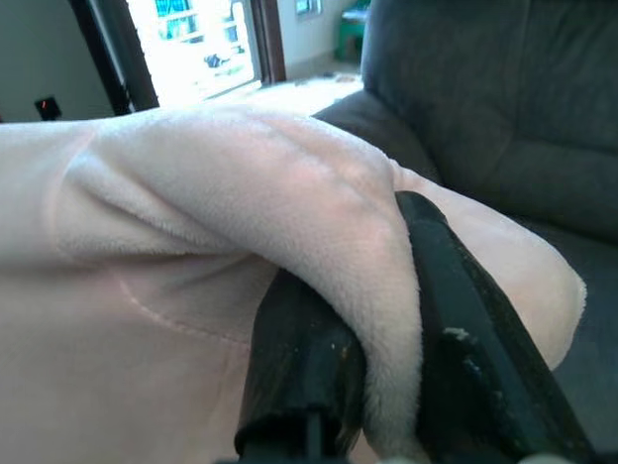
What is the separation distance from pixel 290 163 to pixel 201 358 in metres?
0.057

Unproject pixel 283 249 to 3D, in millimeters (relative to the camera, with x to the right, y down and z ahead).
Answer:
(-4, 3, 60)

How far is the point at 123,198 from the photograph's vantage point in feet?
0.246

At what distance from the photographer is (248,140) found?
0.066 m

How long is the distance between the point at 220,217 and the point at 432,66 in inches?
25.43

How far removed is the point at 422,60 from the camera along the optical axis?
0.628 metres

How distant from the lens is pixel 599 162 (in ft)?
1.743

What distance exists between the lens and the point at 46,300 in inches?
3.82

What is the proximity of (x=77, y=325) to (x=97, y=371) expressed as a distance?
0.51 inches

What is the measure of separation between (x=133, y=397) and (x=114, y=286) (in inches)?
1.21

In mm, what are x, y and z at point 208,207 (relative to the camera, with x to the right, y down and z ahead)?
(-16, -4, 65)

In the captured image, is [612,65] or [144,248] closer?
[144,248]

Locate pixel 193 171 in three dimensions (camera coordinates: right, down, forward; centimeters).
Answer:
(-1.9, -1.0, 6.6)

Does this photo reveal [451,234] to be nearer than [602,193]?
Yes

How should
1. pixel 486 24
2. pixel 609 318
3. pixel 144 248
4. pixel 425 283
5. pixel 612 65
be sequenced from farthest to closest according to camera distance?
pixel 486 24
pixel 612 65
pixel 609 318
pixel 144 248
pixel 425 283

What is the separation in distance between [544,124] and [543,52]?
0.097m

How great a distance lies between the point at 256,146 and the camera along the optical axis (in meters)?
0.065

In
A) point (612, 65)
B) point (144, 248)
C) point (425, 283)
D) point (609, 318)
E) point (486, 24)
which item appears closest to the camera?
point (425, 283)

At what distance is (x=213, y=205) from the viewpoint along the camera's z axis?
6.4 cm

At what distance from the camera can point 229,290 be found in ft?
0.283

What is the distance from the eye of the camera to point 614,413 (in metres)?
0.363

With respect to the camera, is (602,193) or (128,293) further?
(602,193)

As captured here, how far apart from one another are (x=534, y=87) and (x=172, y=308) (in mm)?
614
